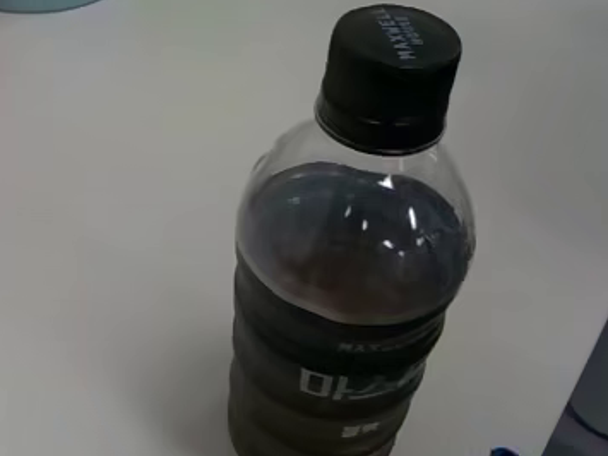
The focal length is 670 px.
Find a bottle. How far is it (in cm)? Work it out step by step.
Pixel: (348, 282)
Opposite edges: (240, 203), (456, 296)
Apparent size = √((456 - 240)² + (296 - 203)²) = 235 px
Actual size ≈ 6.6 cm
Depth = focal length · actual size / apparent size = 670 · 6.6 / 235 = 18.8 cm
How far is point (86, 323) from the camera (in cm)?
32.2
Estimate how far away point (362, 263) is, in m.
0.174
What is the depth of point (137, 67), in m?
0.475
